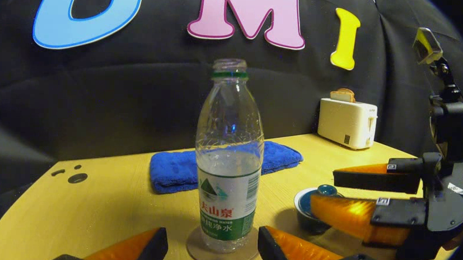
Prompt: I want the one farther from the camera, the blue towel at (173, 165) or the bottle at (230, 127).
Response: The blue towel

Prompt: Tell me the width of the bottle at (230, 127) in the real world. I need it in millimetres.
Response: ~48mm

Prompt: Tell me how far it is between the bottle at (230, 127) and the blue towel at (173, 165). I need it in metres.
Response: ~0.239m

